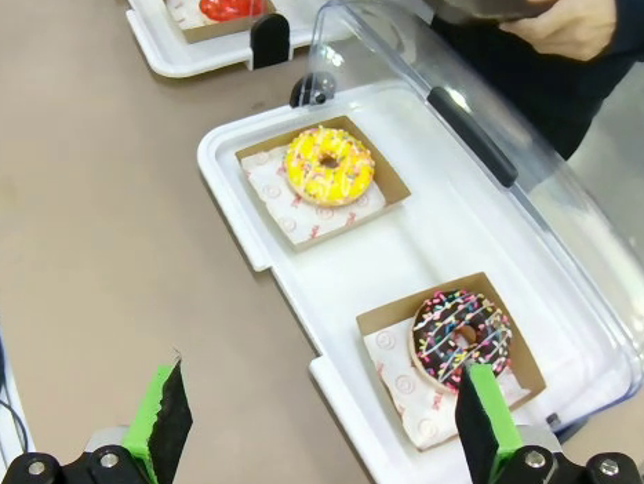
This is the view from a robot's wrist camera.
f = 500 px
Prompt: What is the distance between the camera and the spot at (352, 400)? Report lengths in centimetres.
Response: In camera coordinates, the spot at (352, 400) has a depth of 39.9 centimeters.

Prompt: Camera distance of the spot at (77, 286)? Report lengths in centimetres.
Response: Along the camera's viewing axis, the spot at (77, 286) is 44.6 centimeters out.

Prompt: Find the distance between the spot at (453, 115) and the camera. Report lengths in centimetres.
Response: The depth of the spot at (453, 115) is 33.9 centimeters.

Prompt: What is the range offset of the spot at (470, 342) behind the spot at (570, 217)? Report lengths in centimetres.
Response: The additional distance from the camera to the spot at (470, 342), beyond the spot at (570, 217), is 9.6 centimeters.

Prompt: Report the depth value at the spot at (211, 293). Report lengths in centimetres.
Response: The distance from the camera to the spot at (211, 293) is 46.2 centimeters.

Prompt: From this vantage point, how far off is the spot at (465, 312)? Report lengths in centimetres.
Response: The camera depth at the spot at (465, 312) is 43.4 centimeters.

